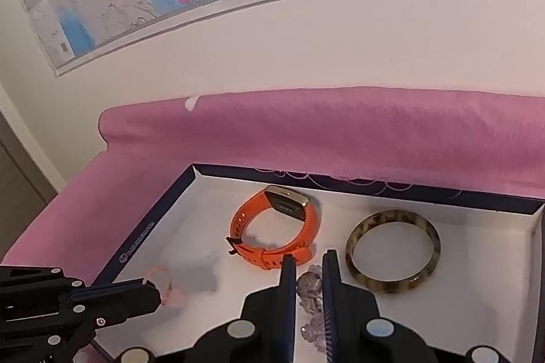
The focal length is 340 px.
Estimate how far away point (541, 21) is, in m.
0.185
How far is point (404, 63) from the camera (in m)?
0.268
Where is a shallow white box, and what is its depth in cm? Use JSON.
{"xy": [487, 293], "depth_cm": 17.2}
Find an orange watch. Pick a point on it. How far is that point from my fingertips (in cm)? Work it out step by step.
Where the fingertips would meet: at (309, 274), depth ≈ 12.9 cm
Orange watch: at (283, 200), depth ≈ 25.4 cm
Ahead = object depth − fingertip depth = 25.4 − 12.9 = 12.5 cm
Right of the fingertips ≈ -1.8 cm
Down from the fingertips ≈ -2.2 cm
Distance = √(ahead² + right² + down²) = √(12.5² + (-1.8)² + (-2.2)²) = 12.8 cm
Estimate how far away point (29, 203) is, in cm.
109.8
